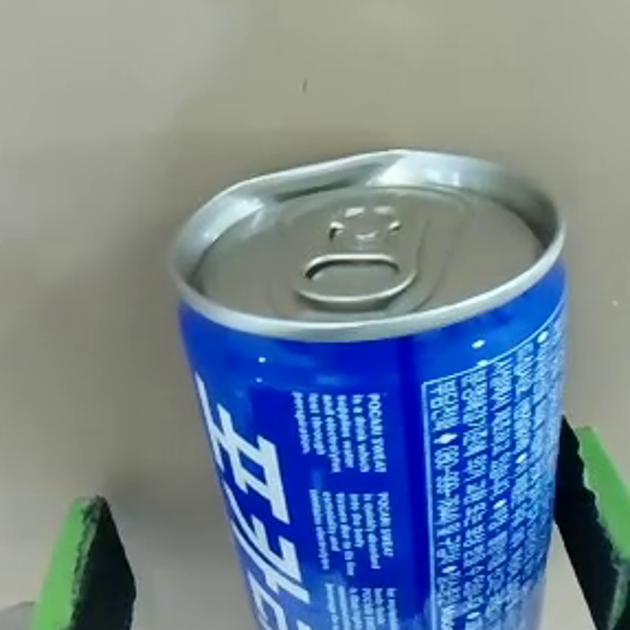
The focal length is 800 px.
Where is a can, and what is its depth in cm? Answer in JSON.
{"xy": [383, 444], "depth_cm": 8.9}
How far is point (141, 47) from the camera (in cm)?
11.4
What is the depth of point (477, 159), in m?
0.12
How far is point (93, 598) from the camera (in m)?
0.11
